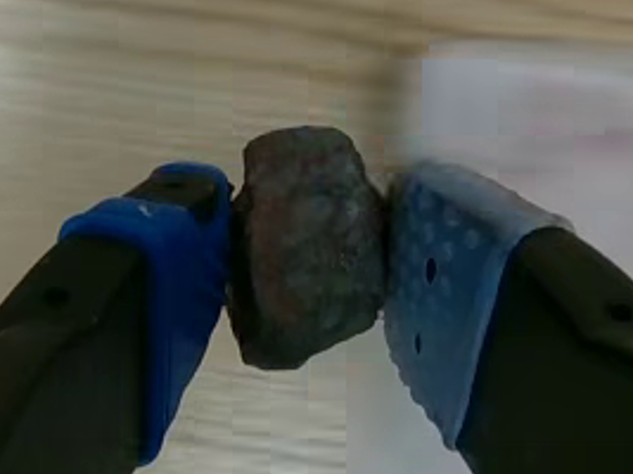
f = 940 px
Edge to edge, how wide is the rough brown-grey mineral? about 0.8 inches
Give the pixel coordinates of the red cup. no red cup in view
